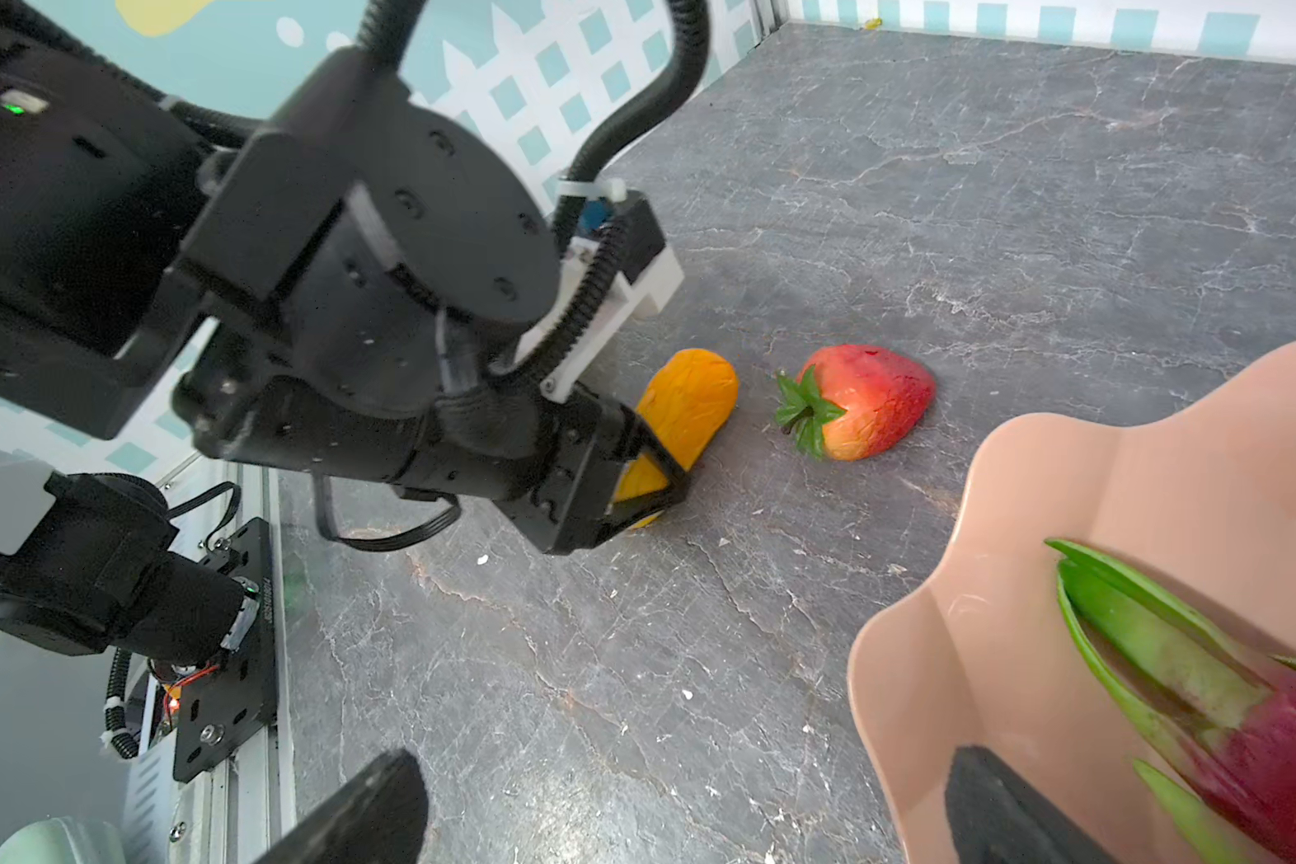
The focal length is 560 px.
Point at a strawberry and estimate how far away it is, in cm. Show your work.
Location: (860, 393)
Endpoints: (782, 398), (927, 407)
Size in pixels = √((927 - 782)² + (407 - 398)²) = 145 px
Actual size ≈ 7.3 cm
Depth = focal length · actual size / size in pixels = 560 · 7.3 / 145 = 28.2 cm
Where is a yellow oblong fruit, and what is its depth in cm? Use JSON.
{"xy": [690, 396], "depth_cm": 31.9}
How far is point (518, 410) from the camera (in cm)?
22.9
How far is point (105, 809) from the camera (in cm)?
36.9
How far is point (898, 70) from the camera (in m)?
0.491
